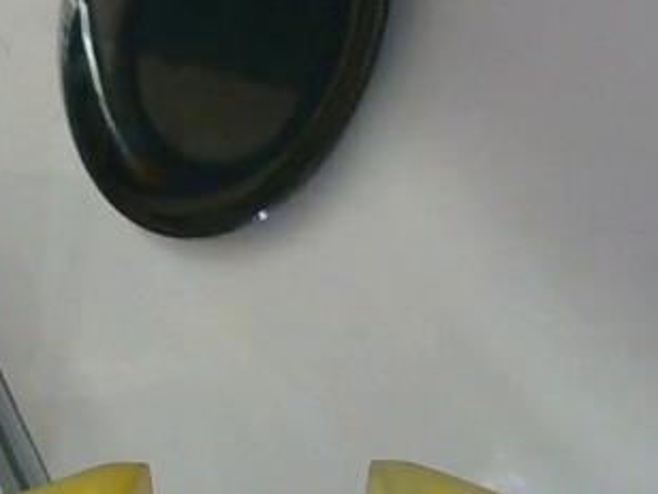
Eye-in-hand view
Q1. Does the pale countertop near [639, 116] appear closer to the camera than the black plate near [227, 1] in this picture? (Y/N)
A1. Y

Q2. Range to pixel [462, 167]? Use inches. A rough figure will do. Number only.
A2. 9

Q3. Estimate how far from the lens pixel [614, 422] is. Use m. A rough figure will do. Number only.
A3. 0.20

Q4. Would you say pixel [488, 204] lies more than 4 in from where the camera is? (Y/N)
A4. Y

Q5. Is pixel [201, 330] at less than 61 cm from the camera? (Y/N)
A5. Y

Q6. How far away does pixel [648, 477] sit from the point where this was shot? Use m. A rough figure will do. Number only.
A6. 0.20

